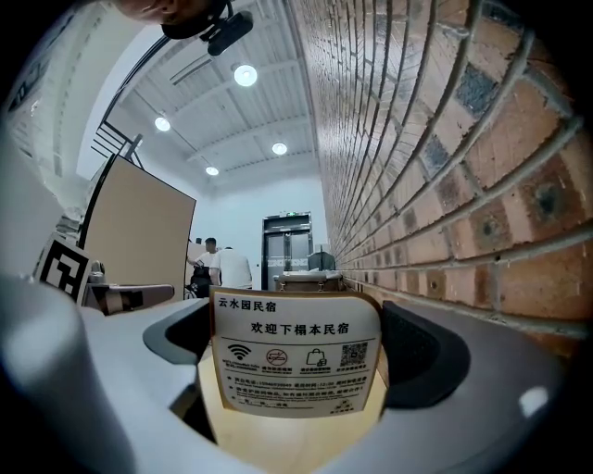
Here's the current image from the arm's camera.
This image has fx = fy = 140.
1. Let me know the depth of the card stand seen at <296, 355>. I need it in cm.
~7.3 centimetres
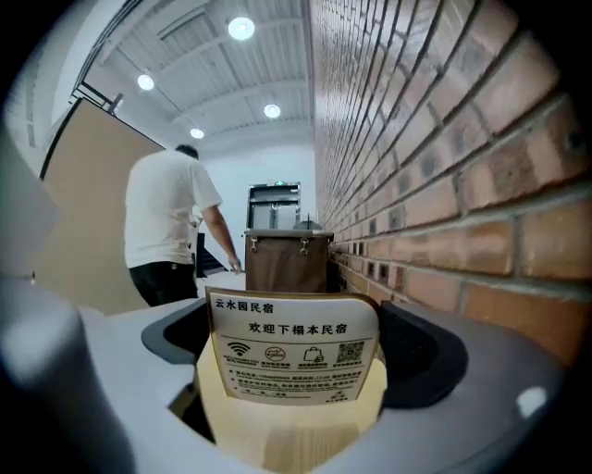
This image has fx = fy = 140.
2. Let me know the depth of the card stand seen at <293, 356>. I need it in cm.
~7.5 centimetres
